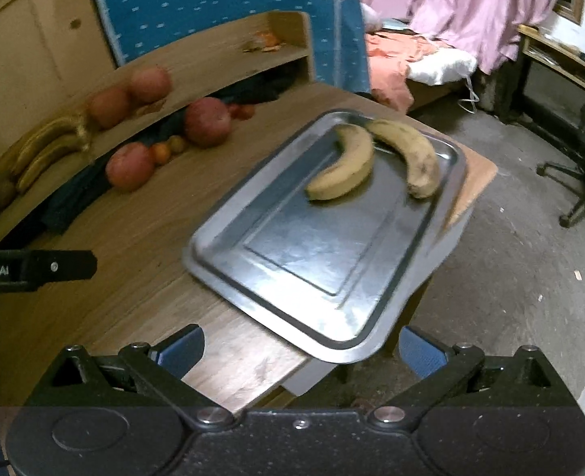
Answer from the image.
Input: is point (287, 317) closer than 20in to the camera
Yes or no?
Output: yes
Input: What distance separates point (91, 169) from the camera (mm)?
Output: The camera sees point (91, 169) at a depth of 347mm.
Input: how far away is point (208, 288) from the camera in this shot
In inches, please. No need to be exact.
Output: The z-distance from the camera to point (208, 288) is 10in.
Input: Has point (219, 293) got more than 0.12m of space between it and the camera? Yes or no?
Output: yes
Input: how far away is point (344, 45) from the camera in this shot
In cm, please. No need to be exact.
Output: From where the picture was taken, point (344, 45) is about 56cm away.
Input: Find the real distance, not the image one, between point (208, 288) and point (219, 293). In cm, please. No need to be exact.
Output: Point (208, 288) and point (219, 293) are 2cm apart.
